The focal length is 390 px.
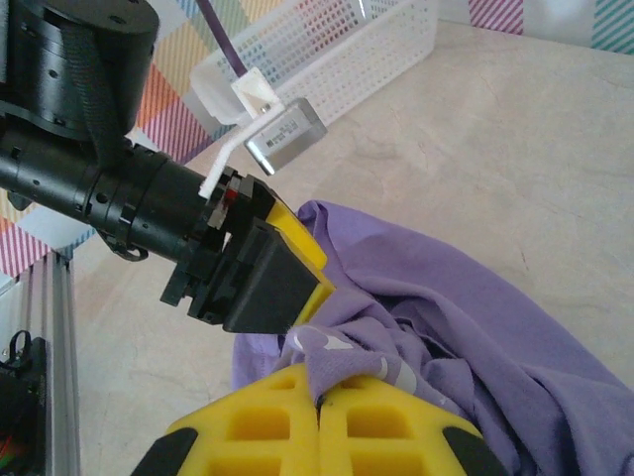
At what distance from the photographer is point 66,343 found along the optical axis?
1.704 feet

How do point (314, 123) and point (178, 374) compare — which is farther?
point (178, 374)

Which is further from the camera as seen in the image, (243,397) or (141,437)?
(141,437)

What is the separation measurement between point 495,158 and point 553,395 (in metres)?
0.26

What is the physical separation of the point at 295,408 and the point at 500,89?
48.9cm

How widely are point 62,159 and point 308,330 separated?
0.17m

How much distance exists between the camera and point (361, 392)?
76 millimetres

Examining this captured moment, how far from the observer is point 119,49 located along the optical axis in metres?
0.16

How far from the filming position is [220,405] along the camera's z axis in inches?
2.82

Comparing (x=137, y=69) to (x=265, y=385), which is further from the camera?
(x=137, y=69)

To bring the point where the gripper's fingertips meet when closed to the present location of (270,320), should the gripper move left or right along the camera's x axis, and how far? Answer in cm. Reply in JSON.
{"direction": "left", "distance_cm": 2.4}

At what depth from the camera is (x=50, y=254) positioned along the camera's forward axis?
2.254 ft

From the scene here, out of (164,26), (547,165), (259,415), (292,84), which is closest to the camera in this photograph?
(259,415)

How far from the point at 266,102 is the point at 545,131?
31.9 cm

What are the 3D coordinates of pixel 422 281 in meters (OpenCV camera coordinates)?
(0.093, 0.035, 0.328)

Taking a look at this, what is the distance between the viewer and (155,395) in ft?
1.30

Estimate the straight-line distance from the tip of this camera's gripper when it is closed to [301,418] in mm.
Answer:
27

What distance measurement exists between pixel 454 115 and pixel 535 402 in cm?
34.8

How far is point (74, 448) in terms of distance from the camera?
1.316 ft

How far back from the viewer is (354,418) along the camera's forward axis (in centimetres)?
7.1

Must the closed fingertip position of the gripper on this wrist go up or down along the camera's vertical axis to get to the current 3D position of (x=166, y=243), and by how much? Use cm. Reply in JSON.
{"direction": "up", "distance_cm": 3.3}

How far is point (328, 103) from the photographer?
0.51 meters

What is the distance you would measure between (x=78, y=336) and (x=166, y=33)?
1.550ft

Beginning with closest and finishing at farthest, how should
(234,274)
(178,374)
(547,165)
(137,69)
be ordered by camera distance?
(137,69)
(234,274)
(547,165)
(178,374)

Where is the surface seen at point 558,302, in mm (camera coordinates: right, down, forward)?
(184, 48, 289)

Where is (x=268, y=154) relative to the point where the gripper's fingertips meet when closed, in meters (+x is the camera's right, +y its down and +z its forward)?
(-0.025, -0.082, 0.120)

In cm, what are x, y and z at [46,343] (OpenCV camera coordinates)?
(-36.5, 14.3, 52.8)
